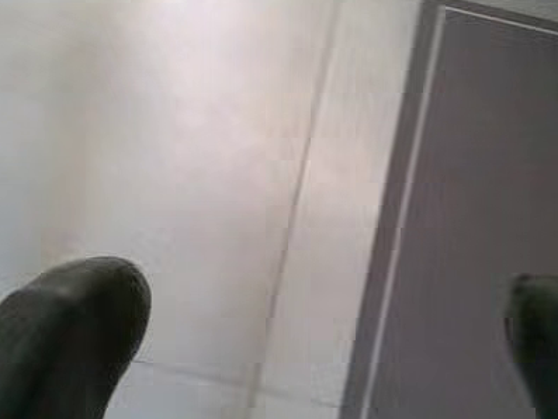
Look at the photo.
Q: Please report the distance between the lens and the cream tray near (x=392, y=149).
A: I don't see a cream tray.
Q: Distance of the tiles near (x=169, y=97) from camera < 30 cm? Reply YES or NO.
A: NO
Q: Give me the range from the camera to pixel (x=193, y=280).
A: Somewhere near 67.8 cm.
Q: So how far away from us is pixel (x=173, y=142) in this picture?
A: Estimated at 72.1 cm.
